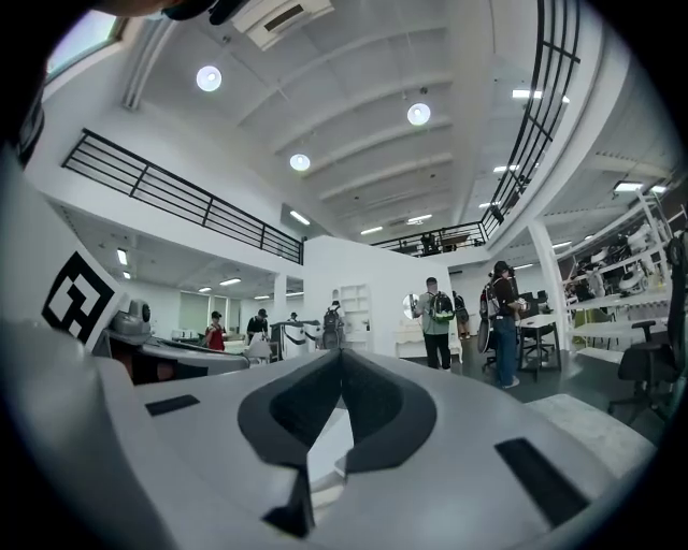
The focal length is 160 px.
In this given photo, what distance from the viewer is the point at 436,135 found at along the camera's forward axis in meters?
3.635

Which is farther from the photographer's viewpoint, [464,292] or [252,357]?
[464,292]

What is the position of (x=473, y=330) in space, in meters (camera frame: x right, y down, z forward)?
(3.982, 1.817, 4.130)

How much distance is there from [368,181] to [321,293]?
4.220 m

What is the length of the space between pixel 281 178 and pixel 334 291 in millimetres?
3755

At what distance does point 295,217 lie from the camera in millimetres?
6419

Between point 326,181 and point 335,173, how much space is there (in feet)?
1.557

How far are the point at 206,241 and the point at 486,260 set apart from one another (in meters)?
6.776

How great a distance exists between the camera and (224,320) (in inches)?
254.01

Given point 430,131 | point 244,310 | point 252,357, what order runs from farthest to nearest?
point 244,310
point 430,131
point 252,357

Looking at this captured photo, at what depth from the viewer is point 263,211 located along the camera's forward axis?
3.958m

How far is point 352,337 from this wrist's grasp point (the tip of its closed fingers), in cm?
370.1

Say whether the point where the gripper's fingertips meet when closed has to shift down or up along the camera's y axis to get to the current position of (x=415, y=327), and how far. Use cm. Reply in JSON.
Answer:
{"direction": "down", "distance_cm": 105.0}

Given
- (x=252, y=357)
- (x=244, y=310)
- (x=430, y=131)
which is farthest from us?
(x=244, y=310)

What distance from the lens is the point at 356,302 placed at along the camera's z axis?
12.401 ft

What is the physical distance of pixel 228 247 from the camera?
109.51 inches

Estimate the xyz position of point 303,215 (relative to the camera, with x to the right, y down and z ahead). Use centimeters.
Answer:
(-145.0, -197.8, 541.5)

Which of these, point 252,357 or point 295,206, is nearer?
point 252,357

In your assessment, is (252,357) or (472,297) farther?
(472,297)

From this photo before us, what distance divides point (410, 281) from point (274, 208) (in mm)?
4105

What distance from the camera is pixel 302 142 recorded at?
3864mm

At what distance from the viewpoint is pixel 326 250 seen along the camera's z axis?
14.654ft

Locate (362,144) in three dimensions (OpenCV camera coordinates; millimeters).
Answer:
(512, -3728, 4029)

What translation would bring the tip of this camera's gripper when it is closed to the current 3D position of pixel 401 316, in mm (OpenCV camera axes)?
(1215, 903, 3221)

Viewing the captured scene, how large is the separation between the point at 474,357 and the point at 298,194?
21.080ft

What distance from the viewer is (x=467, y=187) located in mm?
4187

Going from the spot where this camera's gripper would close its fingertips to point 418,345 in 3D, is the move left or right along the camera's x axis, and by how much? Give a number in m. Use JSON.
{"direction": "right", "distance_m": 1.520}
